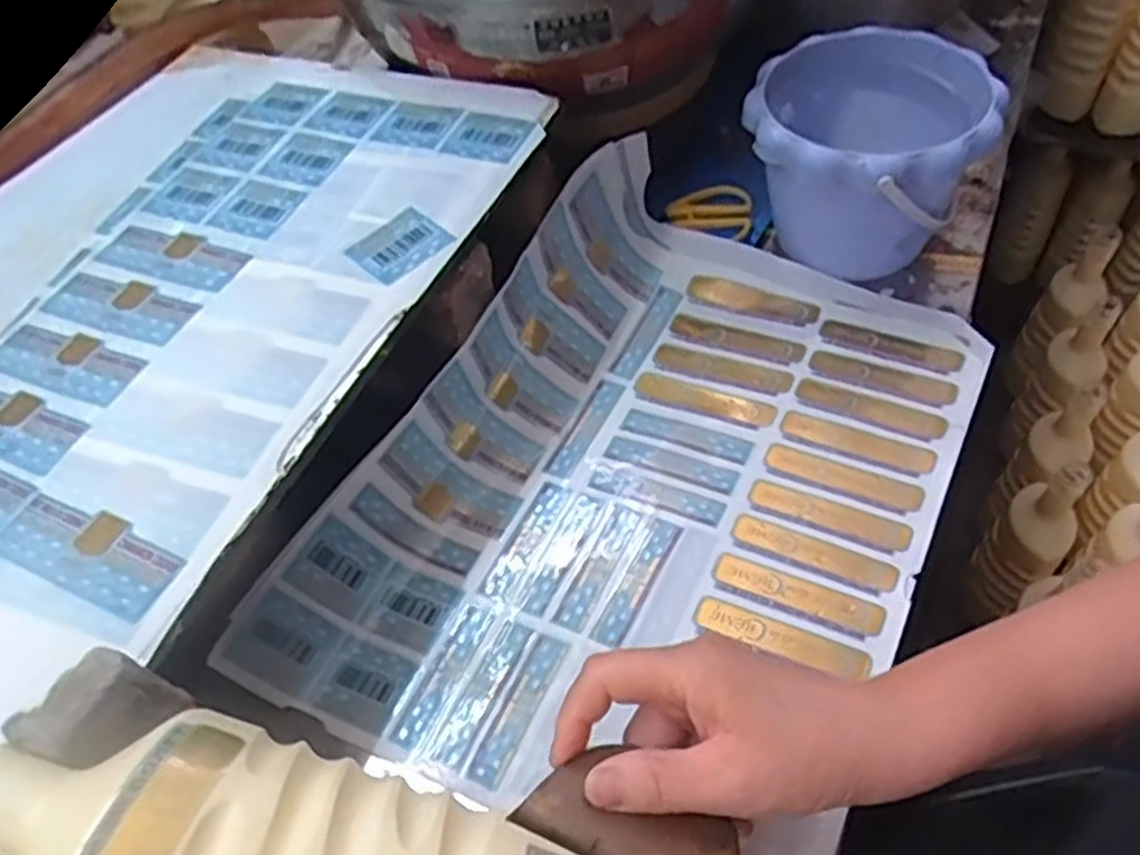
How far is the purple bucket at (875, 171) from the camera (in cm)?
56.8
